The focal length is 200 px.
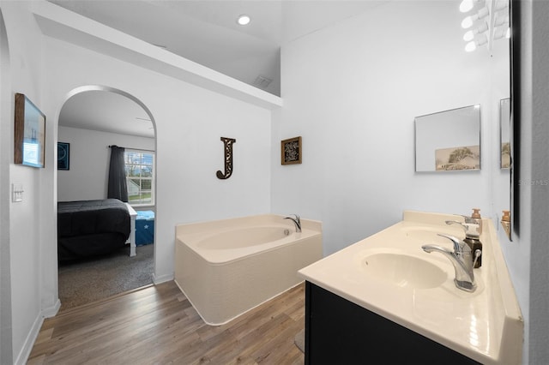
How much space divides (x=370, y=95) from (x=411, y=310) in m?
2.03

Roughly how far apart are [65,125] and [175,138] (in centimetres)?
452

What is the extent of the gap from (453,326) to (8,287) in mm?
1922

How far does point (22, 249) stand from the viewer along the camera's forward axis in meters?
1.25

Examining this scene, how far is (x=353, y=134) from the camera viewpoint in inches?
86.3

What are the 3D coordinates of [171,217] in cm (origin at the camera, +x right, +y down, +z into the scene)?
(-114, 38, 225)

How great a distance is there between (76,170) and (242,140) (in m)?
4.78

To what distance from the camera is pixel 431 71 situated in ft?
5.73

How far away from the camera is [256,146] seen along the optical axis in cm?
299

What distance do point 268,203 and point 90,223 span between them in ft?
8.10

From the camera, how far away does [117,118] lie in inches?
169

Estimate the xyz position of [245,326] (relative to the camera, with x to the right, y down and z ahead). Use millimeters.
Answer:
(-218, 1088, 1542)

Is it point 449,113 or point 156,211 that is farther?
point 156,211

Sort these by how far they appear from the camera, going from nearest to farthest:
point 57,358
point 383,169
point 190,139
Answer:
point 57,358
point 383,169
point 190,139

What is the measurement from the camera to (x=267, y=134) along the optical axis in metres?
3.10

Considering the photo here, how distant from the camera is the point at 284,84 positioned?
2885 millimetres

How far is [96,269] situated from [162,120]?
2043mm

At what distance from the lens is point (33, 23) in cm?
144

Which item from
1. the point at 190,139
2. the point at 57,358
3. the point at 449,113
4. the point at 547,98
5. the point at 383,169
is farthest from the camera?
the point at 190,139

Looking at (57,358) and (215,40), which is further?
(215,40)

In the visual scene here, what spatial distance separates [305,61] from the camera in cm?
261

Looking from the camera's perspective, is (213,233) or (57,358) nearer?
(57,358)

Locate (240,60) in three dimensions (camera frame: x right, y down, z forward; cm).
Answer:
(-50, -180, 300)
